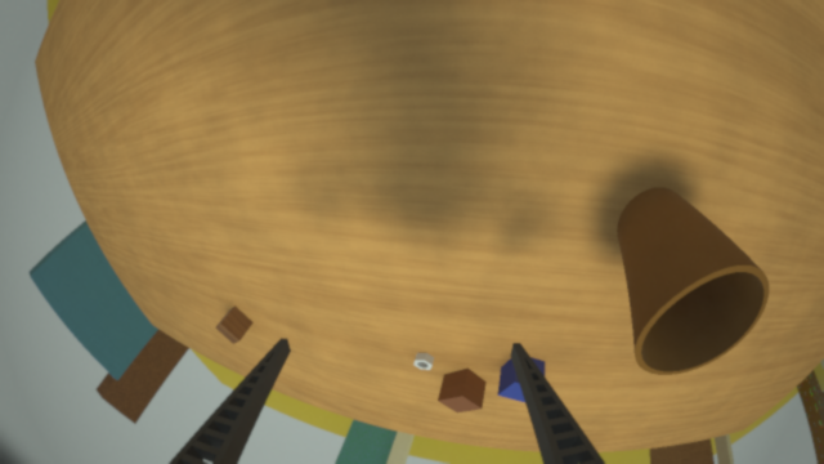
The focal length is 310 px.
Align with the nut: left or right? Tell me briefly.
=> The nut? right.
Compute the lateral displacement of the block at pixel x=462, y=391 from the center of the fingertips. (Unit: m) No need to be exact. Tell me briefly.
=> Close to 0.05 m right.
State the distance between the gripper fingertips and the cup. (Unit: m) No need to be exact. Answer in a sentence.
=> I'd put it at 0.12 m.
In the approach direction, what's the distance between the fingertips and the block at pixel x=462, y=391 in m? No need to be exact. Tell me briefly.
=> 0.08 m more.
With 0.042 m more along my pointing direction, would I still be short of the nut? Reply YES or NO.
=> YES
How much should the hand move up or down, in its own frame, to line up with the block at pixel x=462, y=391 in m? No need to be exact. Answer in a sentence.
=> Jog 0.12 m down.
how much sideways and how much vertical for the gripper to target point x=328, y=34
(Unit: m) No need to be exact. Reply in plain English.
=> 0.04 m left and 0.14 m up to line up with point x=328, y=34.
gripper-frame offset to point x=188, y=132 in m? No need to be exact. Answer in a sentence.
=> It needs 0.18 m left, 0.10 m up and 0.10 m forward.
